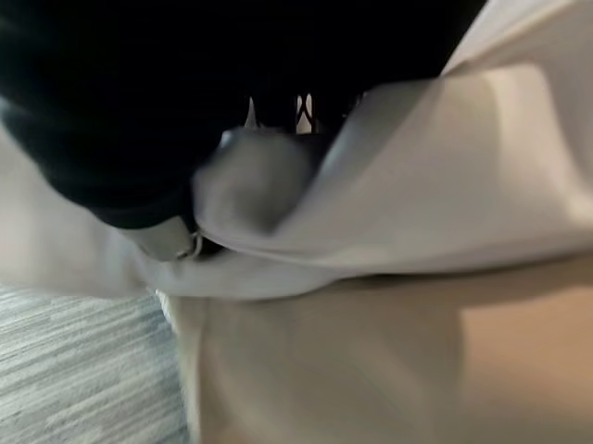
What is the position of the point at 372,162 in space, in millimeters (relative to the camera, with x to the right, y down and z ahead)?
(23, -19, 74)

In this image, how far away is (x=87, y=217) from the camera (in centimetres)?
13.3

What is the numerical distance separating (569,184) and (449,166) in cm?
3.2

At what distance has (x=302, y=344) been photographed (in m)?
0.097

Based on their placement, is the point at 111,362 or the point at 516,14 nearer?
the point at 516,14

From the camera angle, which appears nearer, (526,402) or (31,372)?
(526,402)

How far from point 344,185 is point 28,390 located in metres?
0.877

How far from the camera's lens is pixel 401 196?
3.05 inches

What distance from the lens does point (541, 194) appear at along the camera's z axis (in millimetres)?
74

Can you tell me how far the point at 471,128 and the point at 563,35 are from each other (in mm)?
52

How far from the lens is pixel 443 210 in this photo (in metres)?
0.078

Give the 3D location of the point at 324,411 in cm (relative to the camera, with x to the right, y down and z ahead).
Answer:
(1.2, 5.2, 8.7)

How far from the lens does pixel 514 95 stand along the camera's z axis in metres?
0.073

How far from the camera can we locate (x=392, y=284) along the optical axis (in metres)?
0.099

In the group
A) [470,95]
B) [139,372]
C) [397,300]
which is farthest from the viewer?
[139,372]

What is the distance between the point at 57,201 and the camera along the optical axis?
0.135 meters

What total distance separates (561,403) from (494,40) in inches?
4.06
